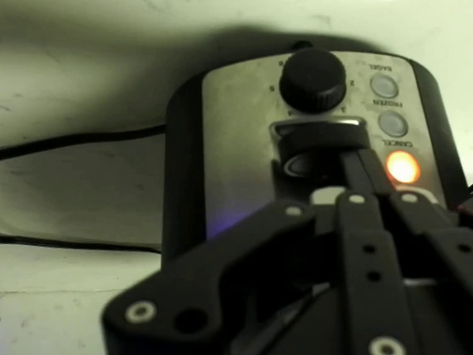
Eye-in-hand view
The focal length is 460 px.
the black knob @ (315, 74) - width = 1.1 inches
